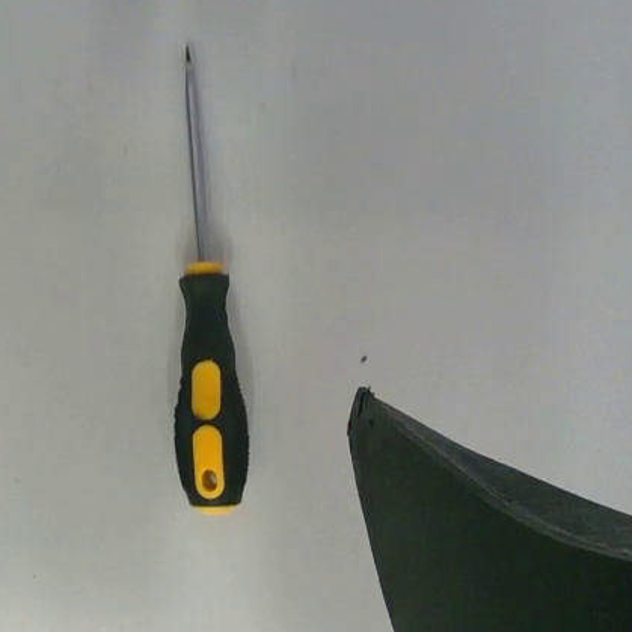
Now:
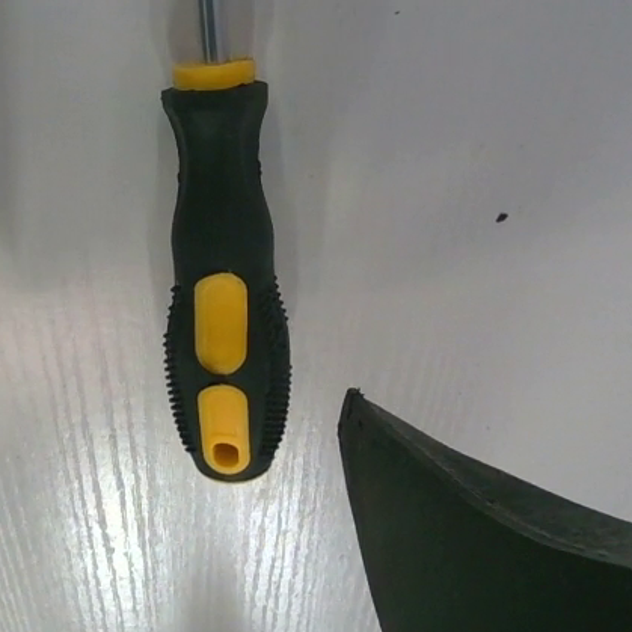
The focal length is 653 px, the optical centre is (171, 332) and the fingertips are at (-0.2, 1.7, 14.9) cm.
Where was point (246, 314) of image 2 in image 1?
[220, 384]
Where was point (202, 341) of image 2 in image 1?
[195, 400]
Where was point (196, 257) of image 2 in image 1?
[193, 354]
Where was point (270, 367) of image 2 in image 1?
[236, 423]
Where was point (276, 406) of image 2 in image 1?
[241, 454]
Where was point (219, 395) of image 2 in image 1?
[205, 433]
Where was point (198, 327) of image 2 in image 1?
[193, 392]
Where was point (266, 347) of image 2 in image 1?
[232, 408]
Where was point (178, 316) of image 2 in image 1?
[182, 391]
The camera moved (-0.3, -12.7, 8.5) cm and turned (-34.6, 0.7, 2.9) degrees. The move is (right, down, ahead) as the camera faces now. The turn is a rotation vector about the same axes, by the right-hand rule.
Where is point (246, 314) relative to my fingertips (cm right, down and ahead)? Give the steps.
Match in image 1: (220, 384)
Lens distortion: small
With the camera's turn undone = (220, 384) rotated by (34.6, -0.7, -2.9) degrees = (210, -48)
Disparity in y = -48 - 314 = -362 px
Pixels from centre = -48 - 332 = -380 px
Depth = (focal length × move down - pixels from centre × move ahead) / disparity = (653 × (-12.7) - (-380) × 8.5) / (-362) = (-8293.1 - (-3230)) / (-362) = -5063.1 / (-362) = 14.0 cm
Right of the camera = (x - centre x) × depth / focal length = (246 - 171) × 14.0 / 653 = 1.6 cm
Down from the camera = (y - centre y) × depth / focal length = (314 - 332) × 14.0 / 653 = -0.4 cm
Offset = (right, down, depth) - fingertips = (1.6, -0.4, 14.0) - (-0.2, 1.7, 14.9) = (1.8, -2.1, -0.9) cm
Between the fingers? no
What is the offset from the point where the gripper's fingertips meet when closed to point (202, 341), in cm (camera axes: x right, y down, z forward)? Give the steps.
Match in image 1: (195, 400)
Lens distortion: small
With the camera's turn undone = (195, 400) rotated by (34.6, -0.7, -2.9) degrees = (182, -26)
Disparity in y = -26 - 341 = -367 px
Pixels from centre = -26 - 332 = -358 px
Depth = (focal length × move down - pixels from centre × move ahead) / disparity = (653 × (-12.7) - (-358) × 8.5) / (-367) = (-8293.1 - (-3043)) / (-367) = -5250.1 / (-367) = 14.3 cm
Right of the camera = (x - centre x) × depth / focal length = (202 - 171) × 14.3 / 653 = 0.7 cm
Down from the camera = (y - centre y) × depth / focal length = (341 - 332) × 14.3 / 653 = 0.2 cm
Offset = (right, down, depth) - fingertips = (0.7, 0.2, 14.3) - (-0.2, 1.7, 14.9) = (0.9, -1.5, -0.6) cm
Between the fingers? maybe
